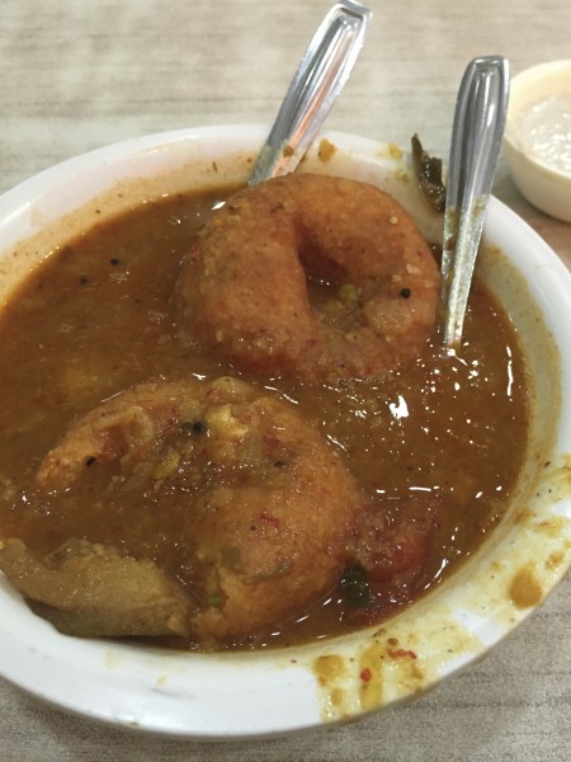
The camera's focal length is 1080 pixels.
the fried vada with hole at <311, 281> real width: 0.072 m
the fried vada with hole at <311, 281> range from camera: 0.318 m
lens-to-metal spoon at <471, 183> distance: 0.324 m
